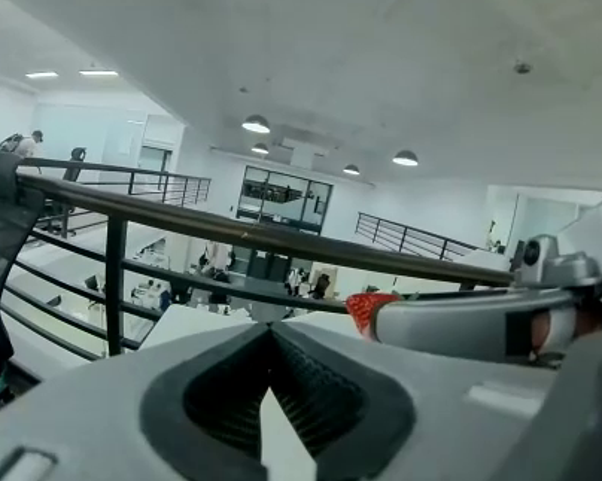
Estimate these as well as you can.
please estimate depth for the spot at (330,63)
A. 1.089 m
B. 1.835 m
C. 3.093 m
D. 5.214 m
C.

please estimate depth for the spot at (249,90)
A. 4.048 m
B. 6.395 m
A.

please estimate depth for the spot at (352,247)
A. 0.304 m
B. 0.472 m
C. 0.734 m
C.

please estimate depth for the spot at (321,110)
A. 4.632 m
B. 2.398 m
A.

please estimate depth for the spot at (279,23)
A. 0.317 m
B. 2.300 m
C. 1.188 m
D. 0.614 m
B.

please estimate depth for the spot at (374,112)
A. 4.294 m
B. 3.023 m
A.

